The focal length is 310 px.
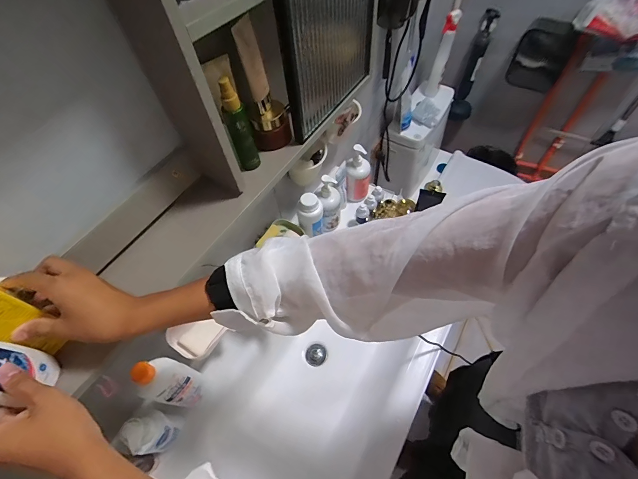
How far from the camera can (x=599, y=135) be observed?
143.0cm

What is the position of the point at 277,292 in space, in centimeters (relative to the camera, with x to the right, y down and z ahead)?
(-4.1, 5.2, 31.0)

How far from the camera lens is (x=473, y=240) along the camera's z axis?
0.782 feet

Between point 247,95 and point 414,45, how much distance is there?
0.642 metres

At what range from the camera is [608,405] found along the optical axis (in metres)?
0.195

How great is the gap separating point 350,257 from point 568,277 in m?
0.162

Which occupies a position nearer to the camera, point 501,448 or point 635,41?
point 501,448

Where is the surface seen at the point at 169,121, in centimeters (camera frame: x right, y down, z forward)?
(-20.8, -16.4, 43.6)

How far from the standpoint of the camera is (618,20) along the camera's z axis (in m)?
1.090

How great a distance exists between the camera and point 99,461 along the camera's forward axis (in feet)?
0.913

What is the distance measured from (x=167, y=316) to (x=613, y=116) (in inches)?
73.17

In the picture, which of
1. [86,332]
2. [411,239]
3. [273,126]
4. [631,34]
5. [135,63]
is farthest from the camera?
[631,34]

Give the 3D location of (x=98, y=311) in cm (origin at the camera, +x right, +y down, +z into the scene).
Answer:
(-23.0, 7.5, 32.7)

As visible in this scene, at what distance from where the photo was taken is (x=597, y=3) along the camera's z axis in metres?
1.107

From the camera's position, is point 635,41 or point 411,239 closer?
point 411,239

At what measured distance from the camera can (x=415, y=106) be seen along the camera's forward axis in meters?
1.304

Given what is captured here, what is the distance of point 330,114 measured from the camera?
602mm

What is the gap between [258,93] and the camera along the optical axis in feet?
1.654

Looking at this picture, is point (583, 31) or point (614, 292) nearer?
point (614, 292)

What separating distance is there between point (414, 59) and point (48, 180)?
40.41 inches

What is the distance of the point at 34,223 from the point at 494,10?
5.493 ft

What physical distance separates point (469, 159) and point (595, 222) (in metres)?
1.477

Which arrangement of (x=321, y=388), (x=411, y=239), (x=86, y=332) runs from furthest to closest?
(x=321, y=388)
(x=86, y=332)
(x=411, y=239)
